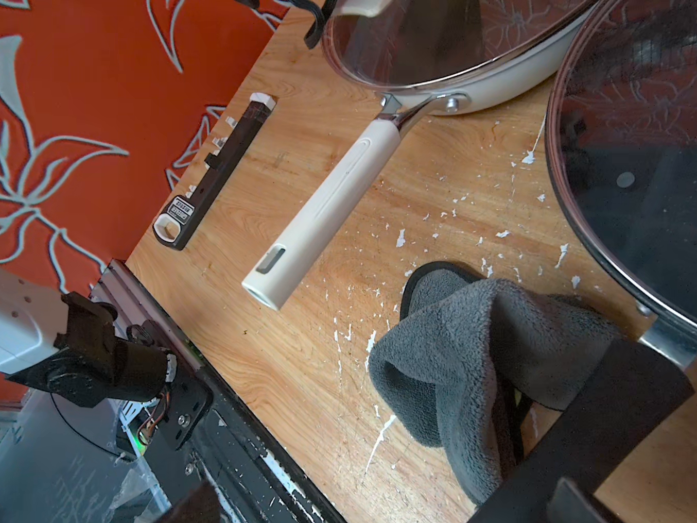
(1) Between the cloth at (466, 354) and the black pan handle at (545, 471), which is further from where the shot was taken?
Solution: the cloth
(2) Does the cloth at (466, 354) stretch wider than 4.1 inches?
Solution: yes
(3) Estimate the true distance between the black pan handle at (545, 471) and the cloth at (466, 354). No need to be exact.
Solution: 6 centimeters
